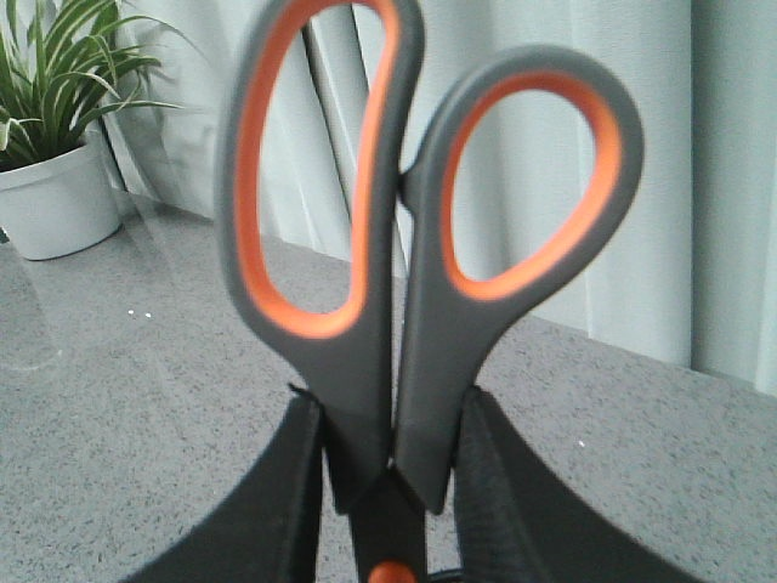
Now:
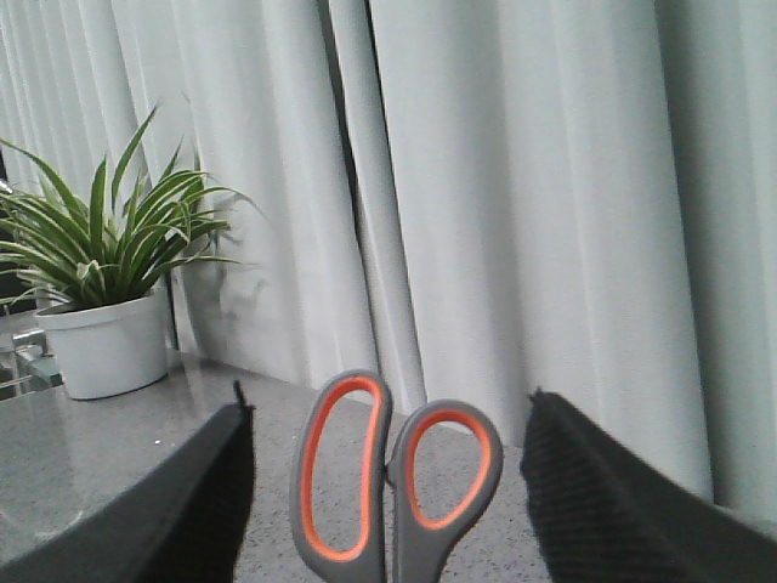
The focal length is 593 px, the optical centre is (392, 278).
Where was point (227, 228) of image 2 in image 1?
[158, 65]
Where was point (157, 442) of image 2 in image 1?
[130, 312]
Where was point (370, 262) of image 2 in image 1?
[332, 113]
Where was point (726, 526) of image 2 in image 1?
on the gripper
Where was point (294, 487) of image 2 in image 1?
on the gripper
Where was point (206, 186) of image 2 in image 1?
[123, 13]
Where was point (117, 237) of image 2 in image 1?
[29, 78]
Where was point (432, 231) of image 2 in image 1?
hidden
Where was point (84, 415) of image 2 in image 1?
[44, 280]
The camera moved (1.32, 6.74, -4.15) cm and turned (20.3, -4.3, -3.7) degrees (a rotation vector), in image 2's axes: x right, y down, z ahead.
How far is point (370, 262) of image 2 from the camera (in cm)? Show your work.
In image 1: (332, 113)
Lens distortion: small
With the camera's turn undone = (332, 113) rotated by (-20.3, 4.3, 3.7) degrees = (382, 326)
Shift in y = 326 - 262 = 64 px
Pixels from centre = 326 - 278 = 48 px
Depth = (focal length * move down - pixels from centre * move ahead) / shift = (593 * 6.74 - 48 * (-4.15)) / 64 = (3996.82 - (-199.2)) / 64 = 4196.02 / 64 = 65.6 cm
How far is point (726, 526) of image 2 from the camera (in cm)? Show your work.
In image 1: it moves with the camera, so can't triangulate
Estimated depth ≈ 7.1 cm
